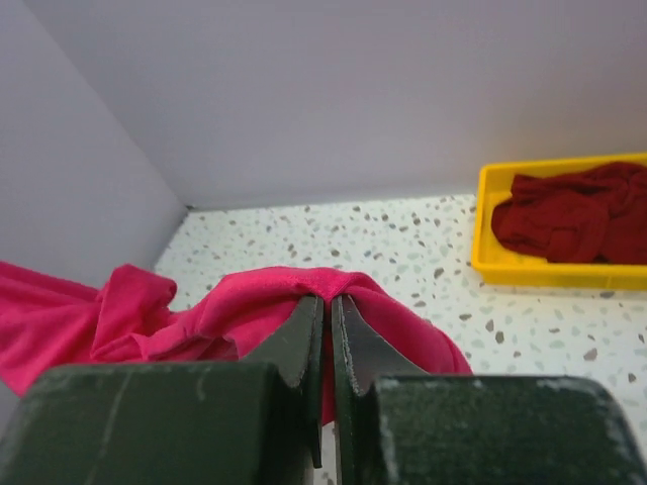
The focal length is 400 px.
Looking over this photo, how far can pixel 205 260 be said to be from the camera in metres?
0.946

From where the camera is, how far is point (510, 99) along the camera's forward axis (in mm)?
662

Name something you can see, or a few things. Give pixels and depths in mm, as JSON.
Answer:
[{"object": "maroon t-shirt", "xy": [572, 217], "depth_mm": 618}, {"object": "yellow tray", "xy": [484, 253], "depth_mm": 676}]

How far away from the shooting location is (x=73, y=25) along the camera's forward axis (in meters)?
0.788

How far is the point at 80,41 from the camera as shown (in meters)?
0.812

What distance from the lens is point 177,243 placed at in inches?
40.64

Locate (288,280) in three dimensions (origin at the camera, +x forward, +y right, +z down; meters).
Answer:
(0.139, -0.015, 0.011)

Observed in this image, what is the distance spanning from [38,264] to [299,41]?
0.675m

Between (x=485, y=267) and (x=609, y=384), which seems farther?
(x=485, y=267)

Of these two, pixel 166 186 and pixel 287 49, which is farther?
pixel 166 186

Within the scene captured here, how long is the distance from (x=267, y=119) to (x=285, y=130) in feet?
0.143

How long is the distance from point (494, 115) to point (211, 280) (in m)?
0.662

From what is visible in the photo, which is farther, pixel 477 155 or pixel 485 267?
pixel 477 155

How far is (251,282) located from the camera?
0.147 meters

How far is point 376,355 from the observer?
0.273ft

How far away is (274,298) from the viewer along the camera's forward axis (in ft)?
0.477

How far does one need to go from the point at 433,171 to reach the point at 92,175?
0.764 m

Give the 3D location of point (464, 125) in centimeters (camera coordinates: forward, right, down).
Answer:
(72.0, 24.2, -22.4)
